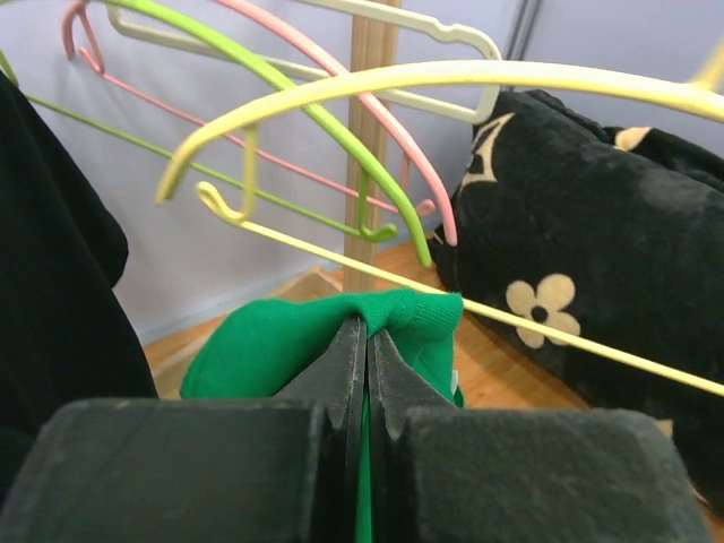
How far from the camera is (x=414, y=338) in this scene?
0.464 feet

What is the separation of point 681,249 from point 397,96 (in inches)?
14.06

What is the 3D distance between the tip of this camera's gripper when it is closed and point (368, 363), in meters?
0.04

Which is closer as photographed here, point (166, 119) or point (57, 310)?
point (57, 310)

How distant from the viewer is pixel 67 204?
0.40 meters

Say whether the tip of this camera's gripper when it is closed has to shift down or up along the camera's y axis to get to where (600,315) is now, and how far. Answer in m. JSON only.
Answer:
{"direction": "down", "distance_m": 0.028}

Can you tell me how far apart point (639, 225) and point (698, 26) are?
0.29 meters

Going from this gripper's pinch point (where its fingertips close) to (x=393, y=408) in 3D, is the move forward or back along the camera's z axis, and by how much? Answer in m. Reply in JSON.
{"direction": "back", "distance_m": 0.074}

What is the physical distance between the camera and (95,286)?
0.37 meters

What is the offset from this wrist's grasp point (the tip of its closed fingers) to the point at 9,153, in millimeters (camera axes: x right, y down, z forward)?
(-246, -103, 151)

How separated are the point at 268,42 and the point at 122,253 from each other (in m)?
0.30

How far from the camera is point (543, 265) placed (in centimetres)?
56.0

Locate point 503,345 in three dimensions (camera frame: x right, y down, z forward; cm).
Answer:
(22.2, 11.5, 72.7)

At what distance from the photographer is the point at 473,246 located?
0.65m

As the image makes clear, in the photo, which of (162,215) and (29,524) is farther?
(162,215)

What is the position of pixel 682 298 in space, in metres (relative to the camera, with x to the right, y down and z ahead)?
(0.334, 0.024, 0.465)

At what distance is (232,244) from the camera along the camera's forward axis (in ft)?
2.26

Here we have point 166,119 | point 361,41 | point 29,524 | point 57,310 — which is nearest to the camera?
point 29,524

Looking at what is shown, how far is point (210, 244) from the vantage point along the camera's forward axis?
665mm

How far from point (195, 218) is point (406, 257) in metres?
0.40

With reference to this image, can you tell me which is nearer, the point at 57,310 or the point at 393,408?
the point at 393,408

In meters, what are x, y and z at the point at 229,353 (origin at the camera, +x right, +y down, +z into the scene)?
(-0.053, 0.029, 0.166)

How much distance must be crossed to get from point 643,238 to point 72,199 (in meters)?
0.60

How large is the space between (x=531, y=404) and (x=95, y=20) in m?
0.70

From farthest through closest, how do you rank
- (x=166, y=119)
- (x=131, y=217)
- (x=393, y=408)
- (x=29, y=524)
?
(x=131, y=217), (x=166, y=119), (x=393, y=408), (x=29, y=524)

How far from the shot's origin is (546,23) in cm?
71.5

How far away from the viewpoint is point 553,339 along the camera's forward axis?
1.867 ft
